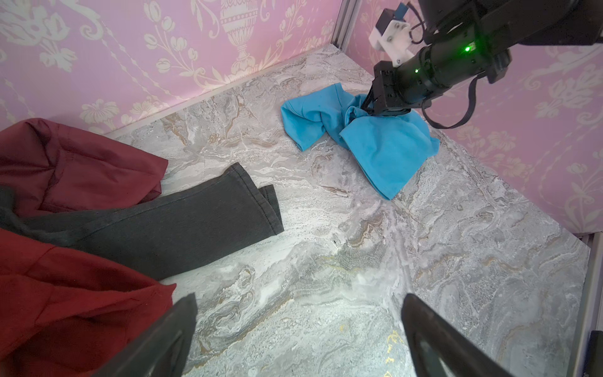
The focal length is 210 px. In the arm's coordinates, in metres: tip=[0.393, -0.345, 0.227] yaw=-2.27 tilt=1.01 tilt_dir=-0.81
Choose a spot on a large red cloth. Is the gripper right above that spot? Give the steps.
Large red cloth: at (67, 169)
Spot straight below the gripper: (270, 316)
Offset right in the picture ≈ -0.280 m
Offset up in the picture ≈ 0.160 m
Picture right, in the arm's axes = (cos(yaw), sin(yaw)) = (cos(-2.27), sin(-2.27)) = (-0.644, -0.765)
Picture up, in the arm's axes = (-sin(yaw), cos(yaw)) = (0.765, -0.644)
Move = offset right × picture right + offset up × picture up = -0.280 × (-0.644, -0.765) + 0.160 × (0.765, -0.644) = (0.303, 0.111) m
Goal = tip + move = (0.393, -0.345) + (0.303, 0.111) = (0.696, -0.234) m
Length of the move = √(0.303² + 0.111²) = 0.323 m
Lined up (within 0.02 m)? 0.323 ≥ 0.02, so no
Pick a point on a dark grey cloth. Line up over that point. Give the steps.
Dark grey cloth: at (170, 234)
Spot straight below the gripper: (270, 316)
Offset right in the picture ≈ -0.139 m
Offset up in the picture ≈ 0.089 m
Picture right, in the arm's axes = (cos(yaw), sin(yaw)) = (cos(-2.27), sin(-2.27)) = (-0.644, -0.765)
Picture up, in the arm's axes = (-sin(yaw), cos(yaw)) = (0.765, -0.644)
Move = offset right × picture right + offset up × picture up = -0.139 × (-0.644, -0.765) + 0.089 × (0.765, -0.644) = (0.158, 0.049) m
Goal = tip + move = (0.393, -0.345) + (0.158, 0.049) = (0.551, -0.296) m
Length of the move = √(0.158² + 0.049²) = 0.165 m
Lined up before moving (within 0.02 m)? 0.165 ≥ 0.02, so no
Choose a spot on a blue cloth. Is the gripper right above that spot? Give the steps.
Blue cloth: at (390, 144)
Spot straight below the gripper: (270, 316)
Offset right in the picture ≈ 0.201 m
Offset up in the picture ≈ 0.252 m
Picture right, in the arm's axes = (cos(yaw), sin(yaw)) = (cos(-2.27), sin(-2.27)) = (-0.644, -0.765)
Picture up, in the arm's axes = (-sin(yaw), cos(yaw)) = (0.765, -0.644)
Move = offset right × picture right + offset up × picture up = 0.201 × (-0.644, -0.765) + 0.252 × (0.765, -0.644) = (0.063, -0.316) m
Goal = tip + move = (0.393, -0.345) + (0.063, -0.316) = (0.456, -0.661) m
Length of the move = √(0.063² + (-0.316)²) = 0.322 m
Lined up (within 0.02 m)? 0.322 ≥ 0.02, so no
